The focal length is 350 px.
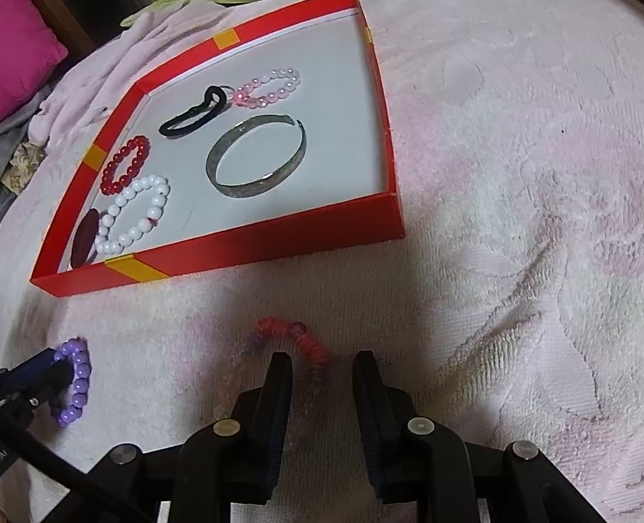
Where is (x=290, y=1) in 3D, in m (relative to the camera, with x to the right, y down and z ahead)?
(-0.044, -0.383, 0.398)

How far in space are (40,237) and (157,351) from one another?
0.900 ft

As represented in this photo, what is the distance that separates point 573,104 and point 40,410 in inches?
16.40

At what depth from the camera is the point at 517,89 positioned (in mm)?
170

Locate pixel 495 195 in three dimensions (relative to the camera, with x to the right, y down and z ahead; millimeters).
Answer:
(78, -30, 139)

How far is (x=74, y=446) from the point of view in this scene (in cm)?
14.9

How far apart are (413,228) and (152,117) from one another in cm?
28.7

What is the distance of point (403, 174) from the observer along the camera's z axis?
0.521 feet

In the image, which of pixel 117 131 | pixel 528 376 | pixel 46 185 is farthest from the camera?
pixel 46 185

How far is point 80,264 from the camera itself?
0.686ft

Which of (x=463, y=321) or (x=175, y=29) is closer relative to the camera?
(x=463, y=321)

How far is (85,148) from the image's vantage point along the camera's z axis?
0.361 m

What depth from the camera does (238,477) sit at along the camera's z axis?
0.065 m

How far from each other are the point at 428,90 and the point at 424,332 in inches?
5.85

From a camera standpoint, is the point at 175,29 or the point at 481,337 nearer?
the point at 481,337

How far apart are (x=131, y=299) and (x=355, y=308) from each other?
13.5 centimetres

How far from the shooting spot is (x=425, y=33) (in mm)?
223

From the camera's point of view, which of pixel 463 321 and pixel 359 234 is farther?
pixel 359 234

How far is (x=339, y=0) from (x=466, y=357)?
12.50 inches

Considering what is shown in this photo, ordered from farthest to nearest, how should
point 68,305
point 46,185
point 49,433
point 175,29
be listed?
point 175,29 > point 46,185 > point 68,305 > point 49,433

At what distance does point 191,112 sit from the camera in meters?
0.246

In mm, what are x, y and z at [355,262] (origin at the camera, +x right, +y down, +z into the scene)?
(14, 0, 143)

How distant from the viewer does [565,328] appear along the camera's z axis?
0.335 ft
